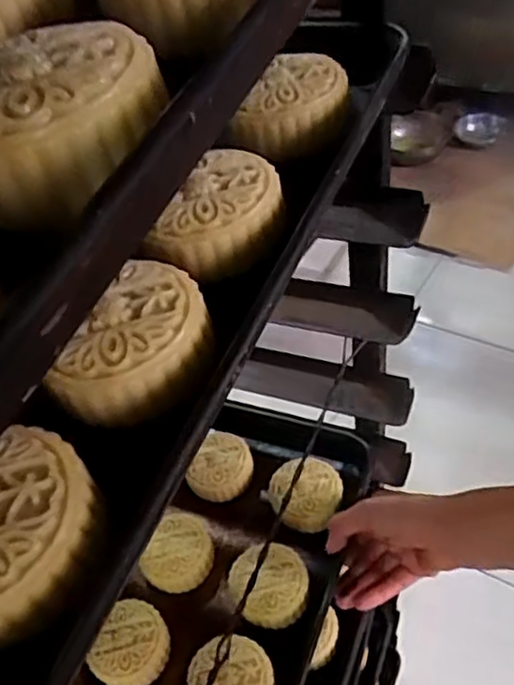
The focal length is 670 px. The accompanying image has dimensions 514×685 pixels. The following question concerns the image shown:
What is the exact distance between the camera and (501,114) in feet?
8.07

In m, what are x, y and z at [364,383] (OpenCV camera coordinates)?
(0.095, 0.037, 0.605)

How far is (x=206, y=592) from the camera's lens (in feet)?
1.93

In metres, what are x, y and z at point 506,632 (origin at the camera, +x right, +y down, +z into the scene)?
(0.451, 0.524, 1.237)

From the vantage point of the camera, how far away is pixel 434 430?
1.60 metres

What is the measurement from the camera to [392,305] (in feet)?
1.71

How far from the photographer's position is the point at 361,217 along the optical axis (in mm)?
462

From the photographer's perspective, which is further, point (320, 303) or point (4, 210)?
point (320, 303)

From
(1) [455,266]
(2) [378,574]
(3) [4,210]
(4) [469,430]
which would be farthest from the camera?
(1) [455,266]

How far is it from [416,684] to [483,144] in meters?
1.89

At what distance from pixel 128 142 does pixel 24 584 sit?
12.1cm

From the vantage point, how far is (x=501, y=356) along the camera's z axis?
5.609ft

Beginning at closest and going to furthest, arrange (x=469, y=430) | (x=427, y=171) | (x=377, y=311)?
(x=377, y=311) → (x=469, y=430) → (x=427, y=171)

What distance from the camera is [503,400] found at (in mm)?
1626

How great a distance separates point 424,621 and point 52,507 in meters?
1.20

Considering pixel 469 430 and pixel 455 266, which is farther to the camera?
pixel 455 266

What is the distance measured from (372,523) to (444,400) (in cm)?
115.7

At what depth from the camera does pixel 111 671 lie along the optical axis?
0.53m

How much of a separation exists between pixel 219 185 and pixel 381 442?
427mm

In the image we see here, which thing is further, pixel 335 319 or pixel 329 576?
pixel 329 576

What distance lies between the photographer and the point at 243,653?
522 mm

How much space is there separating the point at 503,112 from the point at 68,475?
2600 millimetres

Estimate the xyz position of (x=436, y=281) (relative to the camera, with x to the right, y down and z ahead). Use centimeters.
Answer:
(53.2, -18.0, 203.7)
